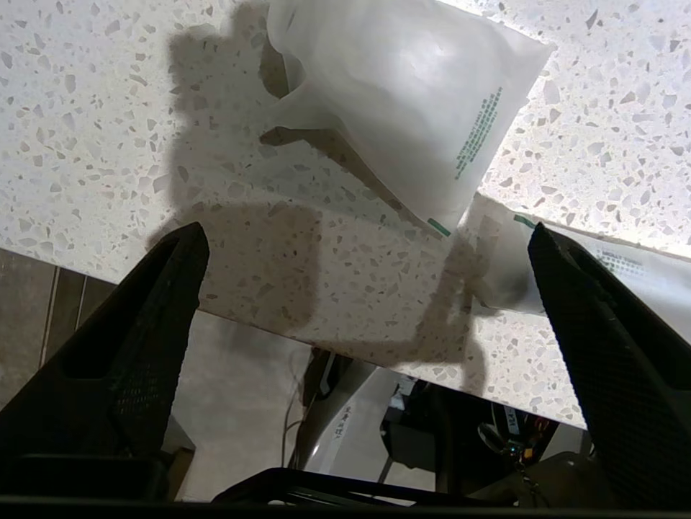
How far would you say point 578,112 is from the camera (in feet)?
0.526

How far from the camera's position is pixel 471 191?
155 millimetres

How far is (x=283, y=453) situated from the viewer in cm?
134.1

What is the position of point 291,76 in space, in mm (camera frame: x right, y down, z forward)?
(-17, -55, 140)

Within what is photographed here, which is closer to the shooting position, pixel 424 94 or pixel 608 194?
pixel 424 94

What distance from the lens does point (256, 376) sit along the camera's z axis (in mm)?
1254

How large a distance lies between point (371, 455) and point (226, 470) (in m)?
0.585

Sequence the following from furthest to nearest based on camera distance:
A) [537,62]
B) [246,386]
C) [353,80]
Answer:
[246,386] → [537,62] → [353,80]

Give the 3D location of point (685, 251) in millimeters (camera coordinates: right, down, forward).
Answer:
(124, -3, 174)

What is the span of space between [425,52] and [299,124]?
0.141ft

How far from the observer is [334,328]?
18.2 cm

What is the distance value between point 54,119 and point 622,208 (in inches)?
7.97

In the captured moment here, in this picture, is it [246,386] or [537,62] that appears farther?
[246,386]

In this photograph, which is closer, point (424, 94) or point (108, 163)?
point (424, 94)

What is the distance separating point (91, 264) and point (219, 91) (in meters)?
0.081

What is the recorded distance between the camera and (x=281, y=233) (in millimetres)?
171

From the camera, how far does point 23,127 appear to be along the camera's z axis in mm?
159

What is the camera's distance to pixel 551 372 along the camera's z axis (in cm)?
18.8

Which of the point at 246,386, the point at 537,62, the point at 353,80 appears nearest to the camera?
the point at 353,80

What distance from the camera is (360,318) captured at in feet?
0.593

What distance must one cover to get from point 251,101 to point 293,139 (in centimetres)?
1.9

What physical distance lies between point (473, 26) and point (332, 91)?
2.20 inches

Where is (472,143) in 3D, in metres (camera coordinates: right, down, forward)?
(0.039, -0.035, 0.145)
